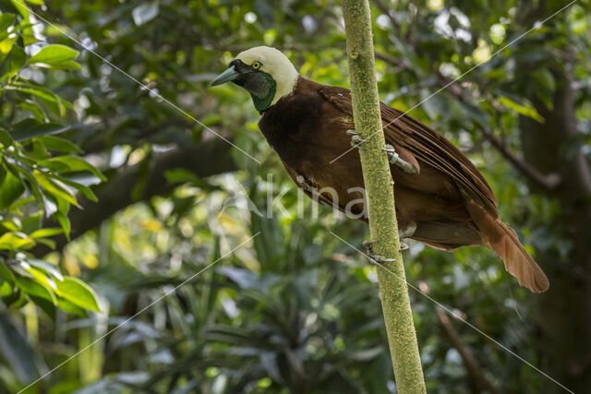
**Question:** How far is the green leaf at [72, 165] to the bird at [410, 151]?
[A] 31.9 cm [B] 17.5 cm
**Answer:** A

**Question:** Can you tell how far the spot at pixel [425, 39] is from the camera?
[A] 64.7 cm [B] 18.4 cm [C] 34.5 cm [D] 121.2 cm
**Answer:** D

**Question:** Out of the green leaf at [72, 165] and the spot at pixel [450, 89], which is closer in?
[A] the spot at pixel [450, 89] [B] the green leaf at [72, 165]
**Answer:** B

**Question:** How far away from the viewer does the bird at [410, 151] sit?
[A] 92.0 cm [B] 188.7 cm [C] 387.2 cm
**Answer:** A

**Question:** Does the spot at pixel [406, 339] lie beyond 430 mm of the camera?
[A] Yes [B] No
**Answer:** A

